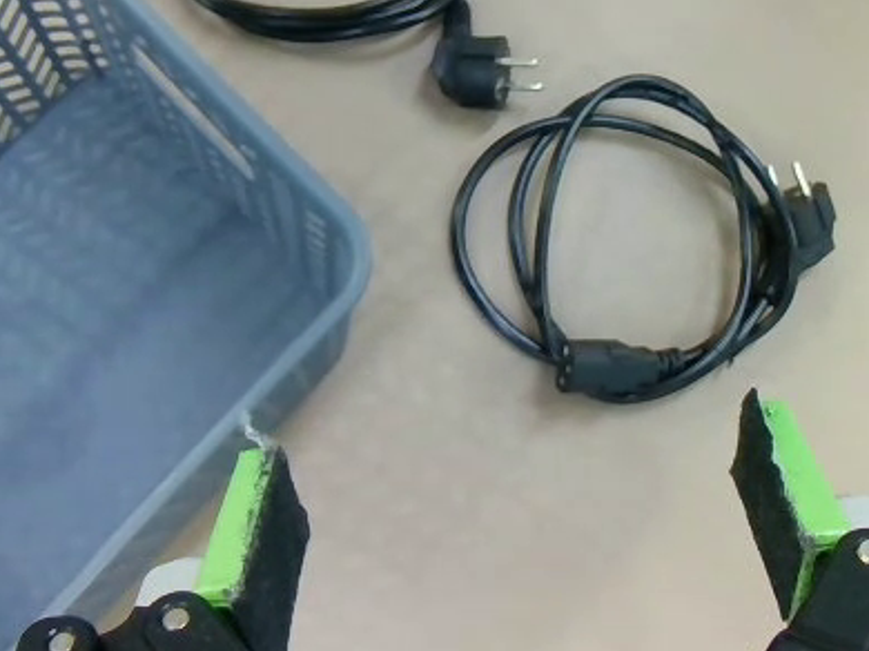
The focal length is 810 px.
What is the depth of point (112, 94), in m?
0.372
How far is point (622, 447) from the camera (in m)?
0.372
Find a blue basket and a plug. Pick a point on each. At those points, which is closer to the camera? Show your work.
Blue basket: pixel (56, 322), depth ≈ 33.7 cm
Plug: pixel (473, 65), depth ≈ 38.5 cm
Depths: 33.7 < 38.5
Answer: blue basket
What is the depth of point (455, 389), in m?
0.367
